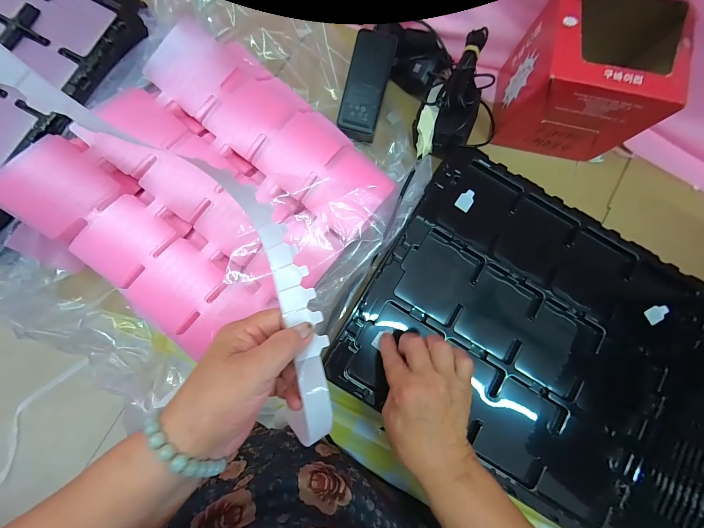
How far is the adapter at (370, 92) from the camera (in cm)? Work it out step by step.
Opposite edges: (380, 31), (354, 140)
Real size ≈ 15.3 cm
Size in pixels = √((380 − 354)² + (140 − 31)²) = 112 px
Focal length ≈ 310 px
Depth = focal length × real size ÷ size in pixels = 310 × 15.3 ÷ 112 = 42.3 cm
